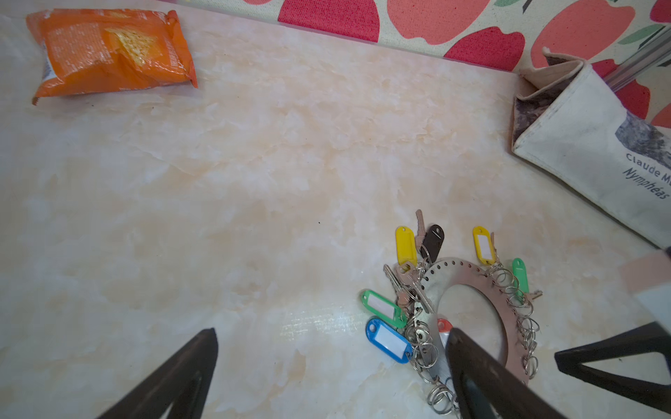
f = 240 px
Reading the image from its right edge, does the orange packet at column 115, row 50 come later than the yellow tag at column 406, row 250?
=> yes
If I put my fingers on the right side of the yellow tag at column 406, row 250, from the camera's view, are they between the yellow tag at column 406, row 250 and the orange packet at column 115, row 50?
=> no
